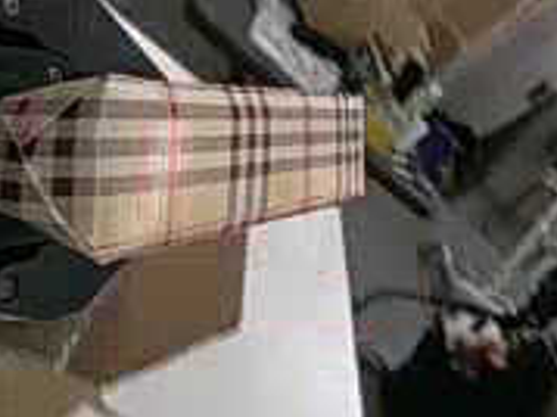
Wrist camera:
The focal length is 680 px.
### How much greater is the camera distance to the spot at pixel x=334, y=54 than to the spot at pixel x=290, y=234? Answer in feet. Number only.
3.2

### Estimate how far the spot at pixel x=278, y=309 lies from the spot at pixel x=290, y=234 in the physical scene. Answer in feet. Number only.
0.5

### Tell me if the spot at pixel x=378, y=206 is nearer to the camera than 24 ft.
yes

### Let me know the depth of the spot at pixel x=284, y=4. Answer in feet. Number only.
5.9

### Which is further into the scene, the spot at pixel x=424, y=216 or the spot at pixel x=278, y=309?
spot at pixel x=424, y=216

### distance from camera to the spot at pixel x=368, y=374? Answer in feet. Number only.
5.2

